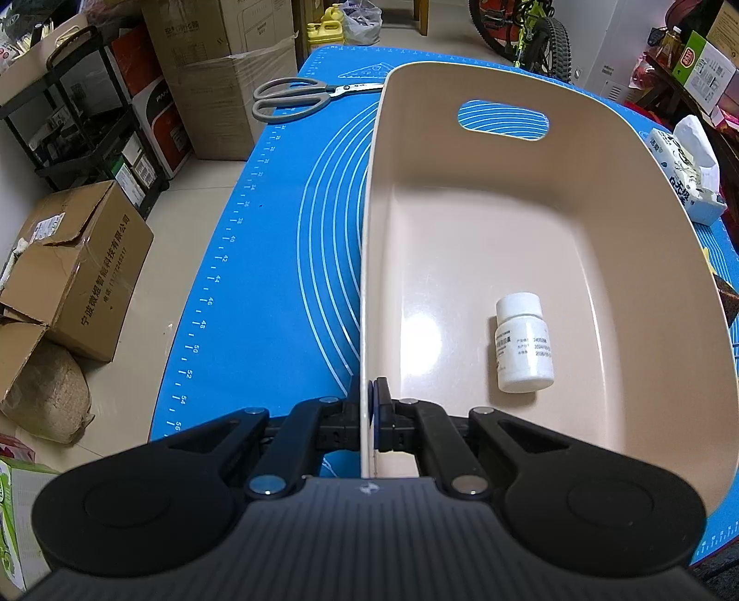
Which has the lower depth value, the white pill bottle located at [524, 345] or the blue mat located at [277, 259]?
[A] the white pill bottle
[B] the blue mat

A

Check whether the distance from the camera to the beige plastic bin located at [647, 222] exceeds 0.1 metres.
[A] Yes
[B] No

A

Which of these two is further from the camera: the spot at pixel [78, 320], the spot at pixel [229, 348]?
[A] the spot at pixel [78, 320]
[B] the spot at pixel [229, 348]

A

